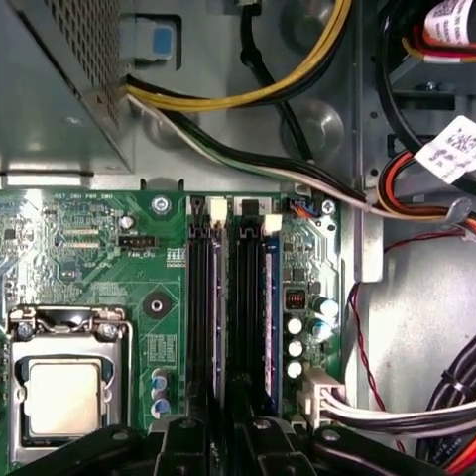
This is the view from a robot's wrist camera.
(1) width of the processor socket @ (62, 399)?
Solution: 0.031 m
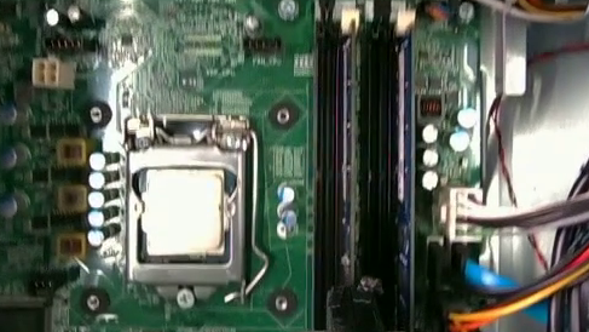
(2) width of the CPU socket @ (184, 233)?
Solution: 0.046 m
